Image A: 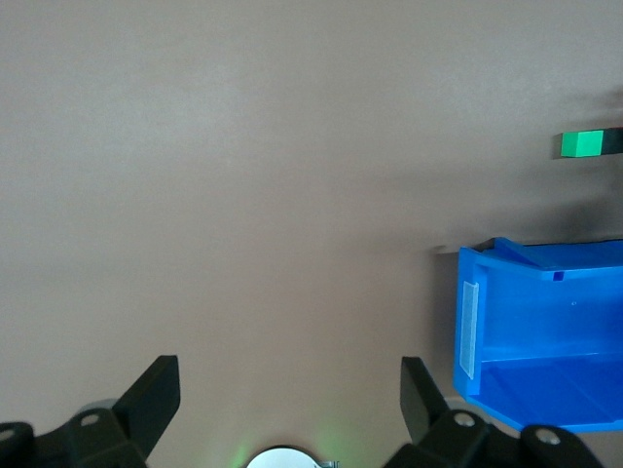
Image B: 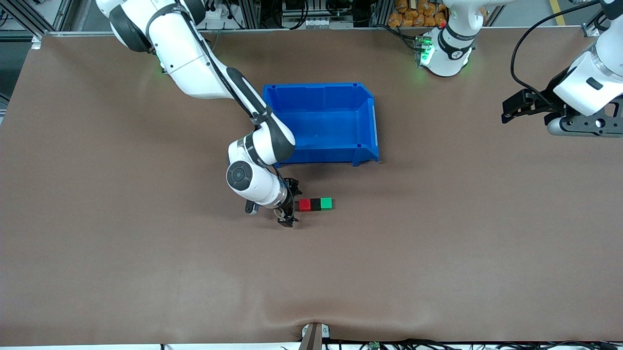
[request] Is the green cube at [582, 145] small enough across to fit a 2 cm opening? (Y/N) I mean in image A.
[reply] N
